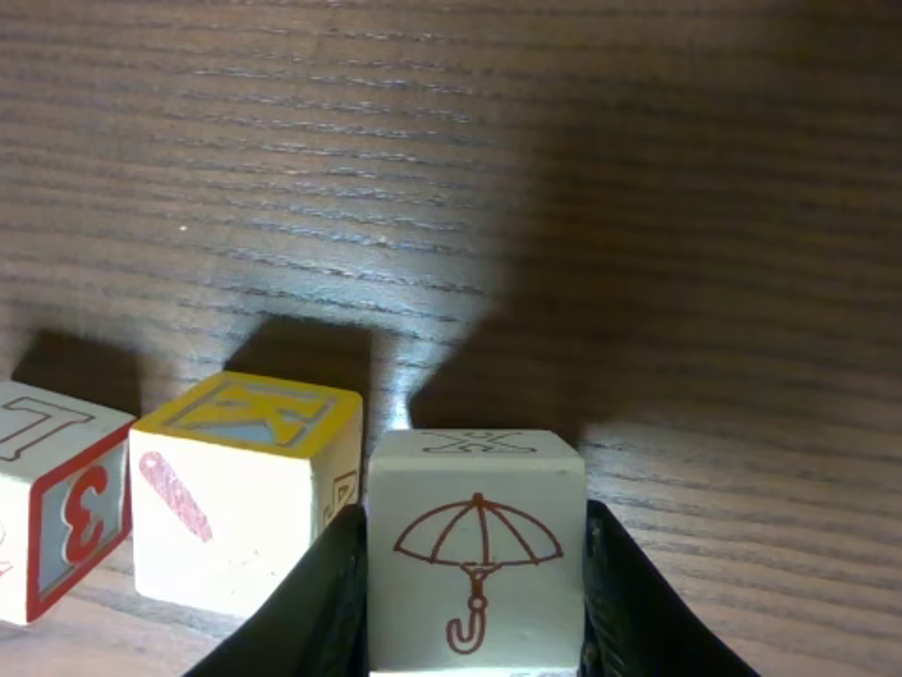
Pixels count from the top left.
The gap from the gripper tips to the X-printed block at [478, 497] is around 1.5 cm.
